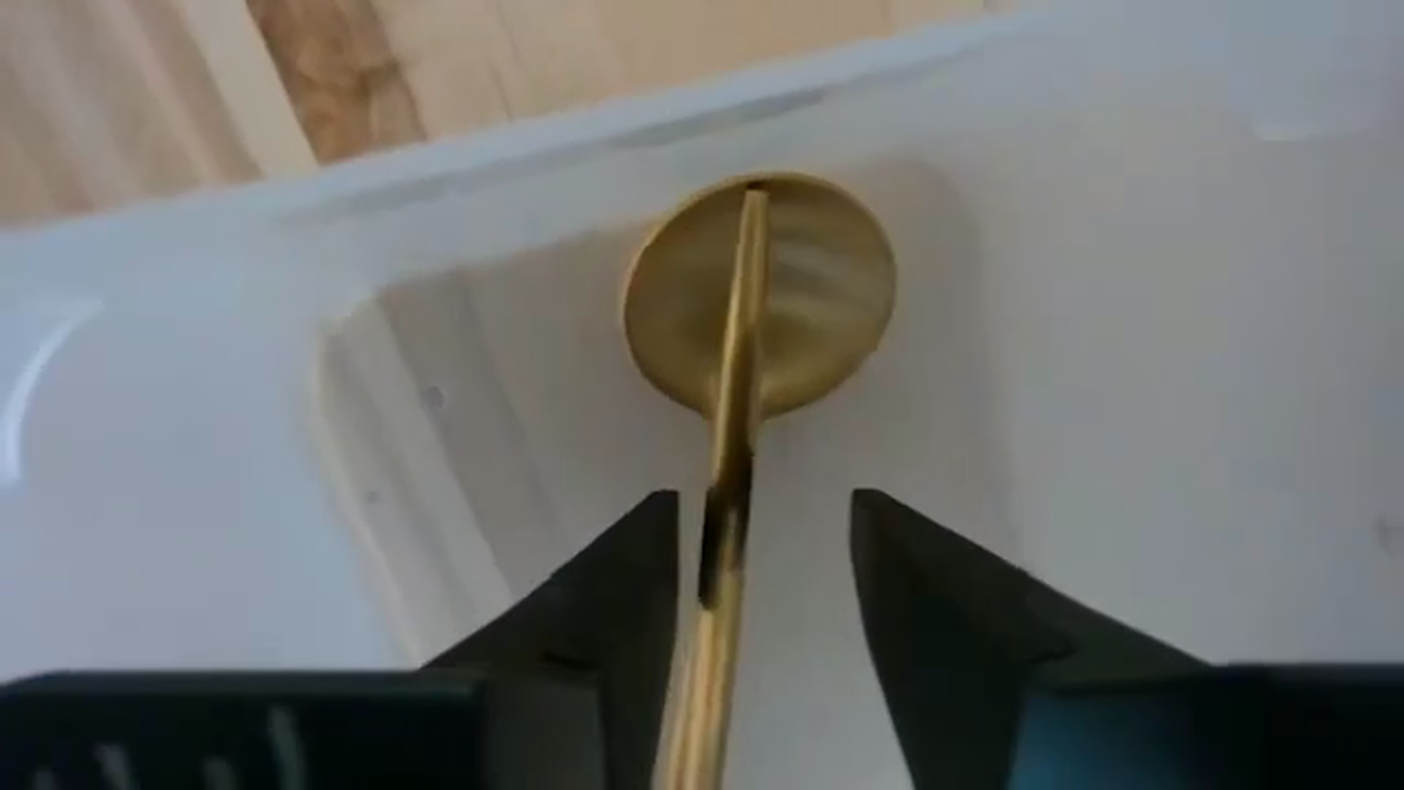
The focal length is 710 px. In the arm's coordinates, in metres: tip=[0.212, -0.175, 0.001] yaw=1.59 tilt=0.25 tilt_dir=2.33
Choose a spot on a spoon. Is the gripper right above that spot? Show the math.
Spoon: at (753, 330)
Going straight down, the gripper lands at: (756, 504)
Offset right in the picture ≈ 0.000 m
Offset up in the picture ≈ 0.029 m
Picture right, in the arm's axes = (cos(yaw), sin(yaw)) = (cos(1.59), sin(1.59)) = (-0.019, 1.000)
Picture up, in the arm's axes = (-sin(yaw), cos(yaw)) = (-1.000, -0.019)
Move = offset right * picture right + offset up * picture up = 0.000 * (-0.019, 1.000) + 0.029 * (-1.000, -0.019) = (-0.029, -0.001) m
New position = tip + move = (0.212, -0.175) + (-0.029, -0.001) = (0.183, -0.176) m
Length of the move = sqrt((-0.029)^2 + (-0.001)^2) = 0.029 m
Lined up (within 0.02 m)? 0.029 >= 0.02, so no
